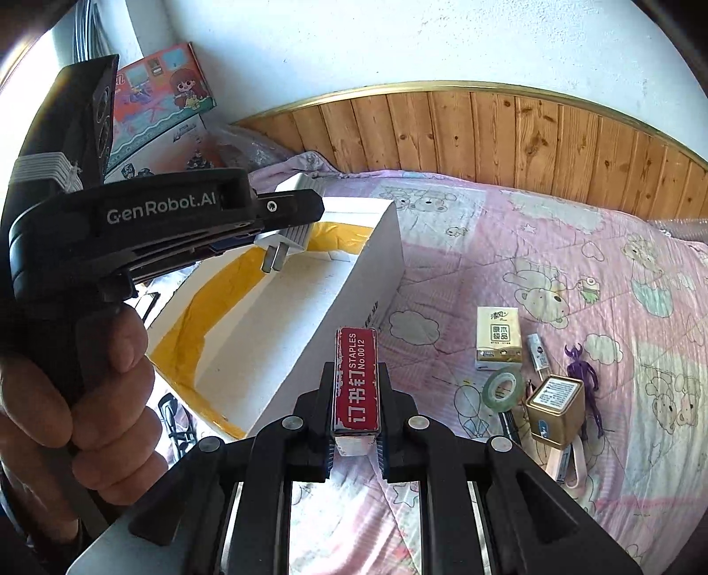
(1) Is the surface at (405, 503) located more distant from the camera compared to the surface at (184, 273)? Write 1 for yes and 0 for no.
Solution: 0
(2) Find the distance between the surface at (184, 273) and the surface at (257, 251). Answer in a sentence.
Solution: The straight-line distance between the surface at (184, 273) and the surface at (257, 251) is 11.7 inches.
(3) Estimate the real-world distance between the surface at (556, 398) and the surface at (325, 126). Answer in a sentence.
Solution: A straight line from the surface at (556, 398) to the surface at (325, 126) would be 28.2 inches long.
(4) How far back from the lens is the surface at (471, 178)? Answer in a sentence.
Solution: The scene depth at the surface at (471, 178) is 21.1 inches.
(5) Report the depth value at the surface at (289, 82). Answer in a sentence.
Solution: The distance from the camera to the surface at (289, 82) is 20.4 inches.
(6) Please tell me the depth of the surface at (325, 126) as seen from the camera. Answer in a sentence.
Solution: The surface at (325, 126) appears at a camera distance of 23.4 inches.
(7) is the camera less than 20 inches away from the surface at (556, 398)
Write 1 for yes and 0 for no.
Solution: 1
